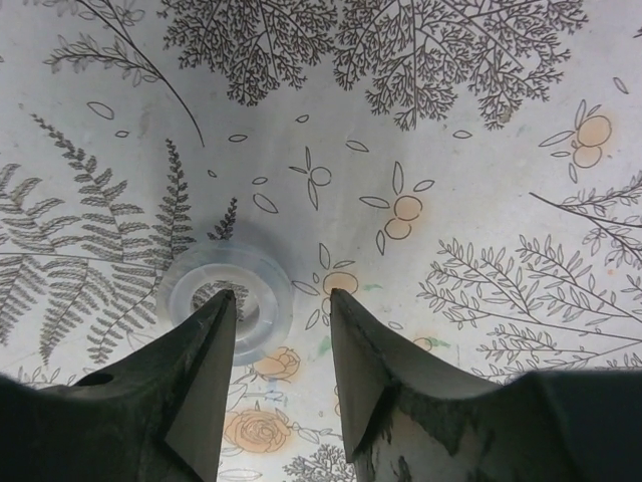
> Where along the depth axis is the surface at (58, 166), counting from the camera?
5.4 in
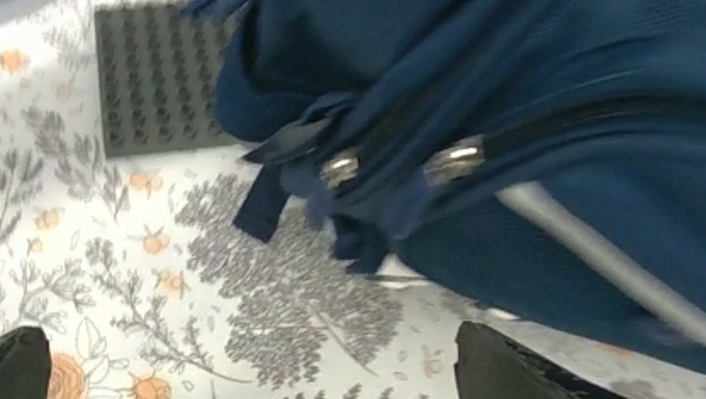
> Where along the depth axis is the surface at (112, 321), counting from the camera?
16.0 in
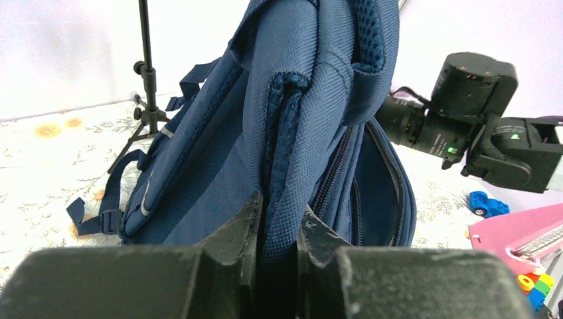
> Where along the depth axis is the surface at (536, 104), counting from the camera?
25.9 in
